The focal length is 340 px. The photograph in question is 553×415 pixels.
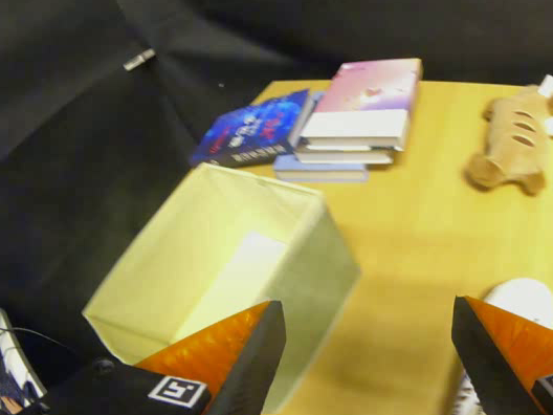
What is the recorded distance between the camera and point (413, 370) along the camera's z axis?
12.67 inches

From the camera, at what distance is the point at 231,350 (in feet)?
0.360

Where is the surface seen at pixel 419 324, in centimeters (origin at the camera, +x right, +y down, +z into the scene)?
(15.5, 16.1, 35.5)

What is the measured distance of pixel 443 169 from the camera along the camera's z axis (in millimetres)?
487

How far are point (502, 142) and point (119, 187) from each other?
3.479 ft

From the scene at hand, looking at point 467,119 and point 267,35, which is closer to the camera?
point 467,119

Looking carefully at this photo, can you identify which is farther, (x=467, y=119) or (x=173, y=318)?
(x=467, y=119)

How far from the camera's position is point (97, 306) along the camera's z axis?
369 mm

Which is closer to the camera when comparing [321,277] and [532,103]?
[321,277]

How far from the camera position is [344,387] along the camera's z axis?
0.345 metres

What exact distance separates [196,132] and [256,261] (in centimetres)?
82.9

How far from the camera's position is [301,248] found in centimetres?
30.7

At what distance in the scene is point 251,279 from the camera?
0.500m

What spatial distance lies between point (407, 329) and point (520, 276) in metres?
0.154

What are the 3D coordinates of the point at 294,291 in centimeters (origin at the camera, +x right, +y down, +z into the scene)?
(1.4, 9.1, 31.6)

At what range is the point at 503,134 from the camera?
1.300 feet

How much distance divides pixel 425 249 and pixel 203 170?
12.19 inches

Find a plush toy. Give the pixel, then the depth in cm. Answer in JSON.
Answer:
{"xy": [517, 144], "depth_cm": 37.5}

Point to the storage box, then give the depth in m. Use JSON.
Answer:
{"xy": [192, 265], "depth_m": 0.480}
